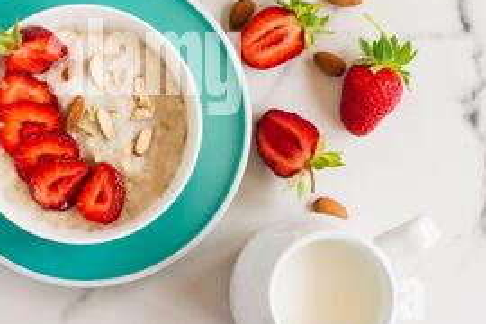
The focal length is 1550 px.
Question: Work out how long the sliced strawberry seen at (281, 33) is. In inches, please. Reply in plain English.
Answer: The length of the sliced strawberry seen at (281, 33) is about 2.3 inches.

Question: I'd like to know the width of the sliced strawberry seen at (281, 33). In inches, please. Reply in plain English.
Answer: The sliced strawberry seen at (281, 33) measures 1.4 inches across.

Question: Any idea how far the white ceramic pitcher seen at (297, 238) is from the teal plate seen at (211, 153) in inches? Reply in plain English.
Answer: The distance from the white ceramic pitcher seen at (297, 238) to the teal plate seen at (211, 153) is 3.5 inches.

